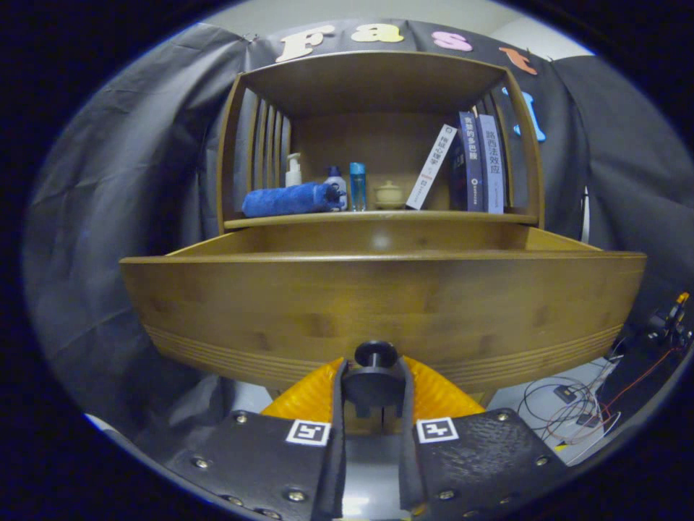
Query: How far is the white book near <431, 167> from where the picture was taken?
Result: Roughly 45.4 centimetres
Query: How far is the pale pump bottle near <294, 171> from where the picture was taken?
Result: Roughly 57.0 centimetres
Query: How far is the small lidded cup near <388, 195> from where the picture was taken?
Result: Roughly 54.9 centimetres
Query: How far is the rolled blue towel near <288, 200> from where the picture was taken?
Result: Roughly 39.3 centimetres
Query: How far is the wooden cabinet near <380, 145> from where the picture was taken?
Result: Roughly 61.4 centimetres
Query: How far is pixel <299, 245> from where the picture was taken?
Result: Roughly 44.8 centimetres
